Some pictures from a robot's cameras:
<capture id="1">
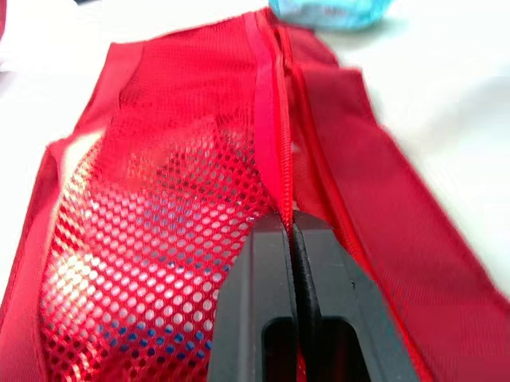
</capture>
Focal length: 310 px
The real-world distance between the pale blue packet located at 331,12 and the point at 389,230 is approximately 0.178m.
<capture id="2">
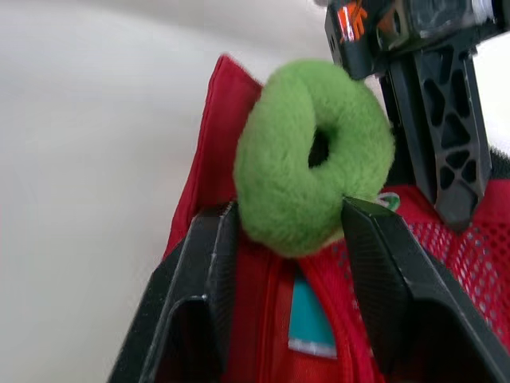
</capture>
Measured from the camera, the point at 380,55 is 0.101m away.
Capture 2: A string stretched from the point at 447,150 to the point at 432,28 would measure 0.040m.
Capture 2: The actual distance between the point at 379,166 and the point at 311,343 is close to 0.061m.
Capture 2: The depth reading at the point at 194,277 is 0.061m.
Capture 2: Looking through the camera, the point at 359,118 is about 0.098m away.
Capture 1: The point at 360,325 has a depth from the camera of 0.056m.
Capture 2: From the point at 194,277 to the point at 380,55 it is 0.091m.
